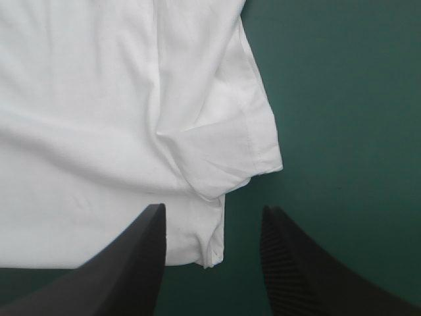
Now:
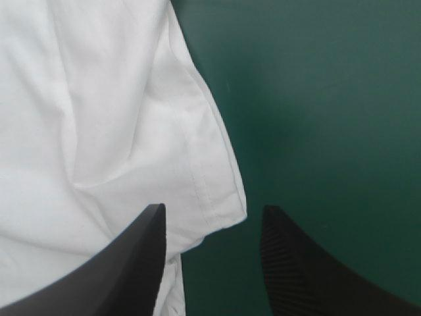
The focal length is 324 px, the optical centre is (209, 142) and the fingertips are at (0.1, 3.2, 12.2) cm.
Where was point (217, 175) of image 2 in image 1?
[263, 131]
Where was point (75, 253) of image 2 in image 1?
[145, 192]
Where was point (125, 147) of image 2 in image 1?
[196, 110]
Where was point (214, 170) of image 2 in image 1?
[261, 128]
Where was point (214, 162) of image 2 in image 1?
[261, 122]
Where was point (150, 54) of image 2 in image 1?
[225, 44]
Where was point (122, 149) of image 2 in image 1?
[194, 110]
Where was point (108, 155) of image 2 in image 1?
[185, 113]
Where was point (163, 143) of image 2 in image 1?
[223, 111]
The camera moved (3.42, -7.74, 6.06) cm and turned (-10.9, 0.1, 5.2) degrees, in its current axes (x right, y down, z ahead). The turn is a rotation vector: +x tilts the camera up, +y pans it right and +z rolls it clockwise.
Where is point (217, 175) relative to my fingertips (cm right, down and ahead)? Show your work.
Match in image 1: (263, 131)
Lens distortion: small
With the camera's turn undone = (263, 131) rotated by (10.9, -0.1, -5.2) degrees = (260, 63)
Shift in y = 63 - 175 = -112 px
Pixels from centre = 63 - 142 = -79 px
Depth = (focal length * move down - pixels from centre * move ahead) / shift = (324 * (-7.74) - (-79) * 6.06) / (-112) = (-2507.76 - (-478.74)) / (-112) = -2029.02 / (-112) = 18.1 cm
Right of the camera = (x - centre x) * depth / focal length = (217 - 209) * 18.1 / 324 = 0.4 cm
Down from the camera = (y - centre y) * depth / focal length = (175 - 142) * 18.1 / 324 = 1.8 cm
From the fingertips = (right, down, depth) - fingertips = (0.4, 1.8, 18.1) - (0.1, 3.2, 12.2) = (0.3, -1.4, 5.9) cm
Between the fingers? no
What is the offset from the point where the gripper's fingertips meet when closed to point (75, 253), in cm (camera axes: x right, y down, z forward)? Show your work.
Match in image 1: (145, 192)
Lens distortion: small
With the camera's turn undone = (145, 192) rotated by (10.9, -0.1, -5.2) degrees = (147, 136)
Shift in y = 136 - 253 = -117 px
Pixels from centre = 136 - 142 = -6 px
Depth = (focal length * move down - pixels from centre * move ahead) / shift = (324 * (-7.74) - (-6) * 6.06) / (-117) = (-2507.76 - (-36.36)) / (-117) = -2471.4 / (-117) = 21.1 cm
Right of the camera: about -8.6 cm
Down from the camera: about 7.1 cm
From the fingertips = (right, down, depth) - fingertips = (-8.6, 7.1, 21.1) - (0.1, 3.2, 12.2) = (-8.7, 3.9, 8.9) cm
Between the fingers? no
